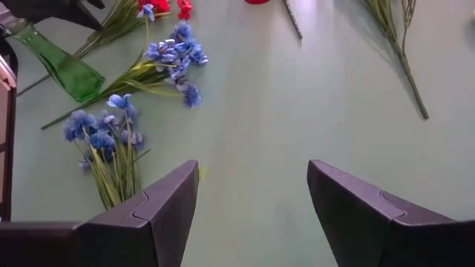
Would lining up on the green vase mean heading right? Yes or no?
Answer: No.
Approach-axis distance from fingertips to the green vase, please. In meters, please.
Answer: The green vase: 0.268 metres.
